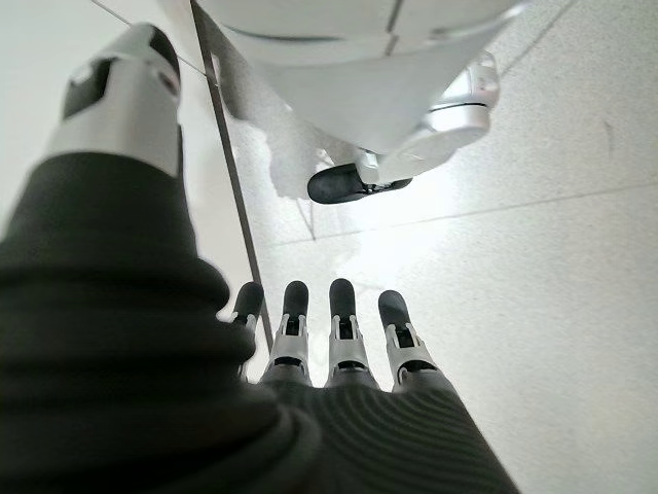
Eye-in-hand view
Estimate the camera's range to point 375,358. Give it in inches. Around 23.6 in.
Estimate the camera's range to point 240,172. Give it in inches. Around 22.2 in.
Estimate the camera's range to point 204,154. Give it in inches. Around 16.5 in.
